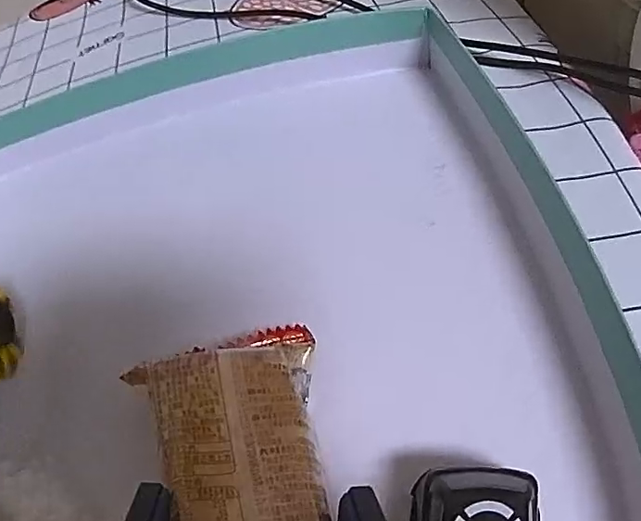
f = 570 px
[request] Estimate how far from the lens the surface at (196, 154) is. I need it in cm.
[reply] 23.2 centimetres
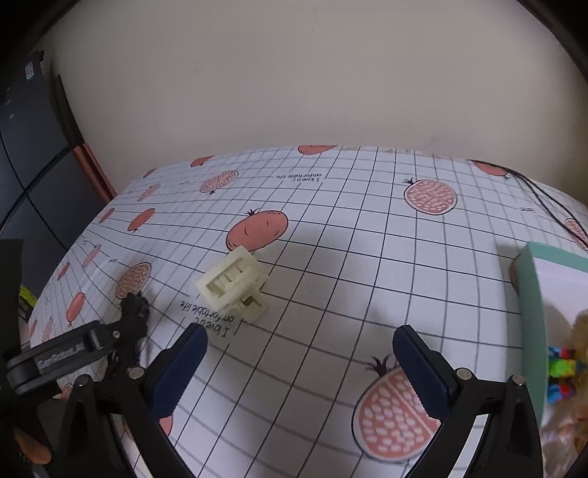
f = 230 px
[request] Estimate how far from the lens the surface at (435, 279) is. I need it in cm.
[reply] 15.4 centimetres
